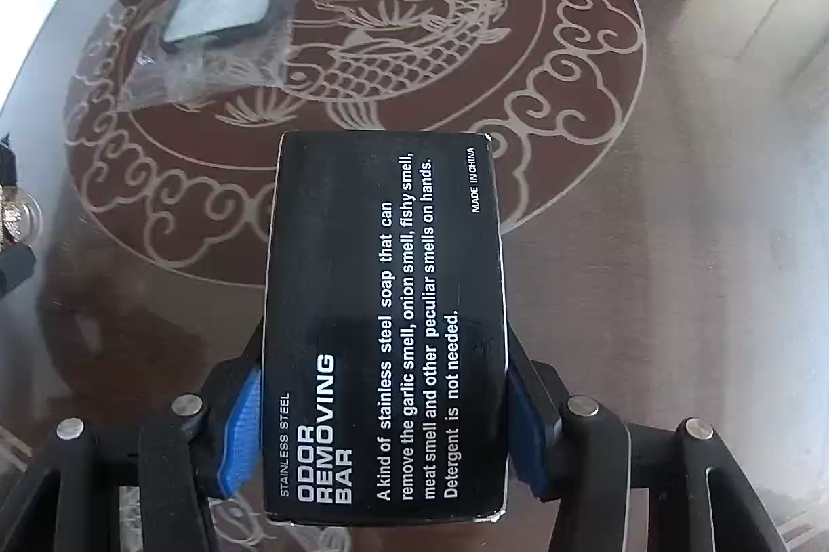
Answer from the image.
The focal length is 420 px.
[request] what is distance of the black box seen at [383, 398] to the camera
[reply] 89 mm
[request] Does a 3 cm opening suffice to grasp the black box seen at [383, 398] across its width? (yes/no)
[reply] no
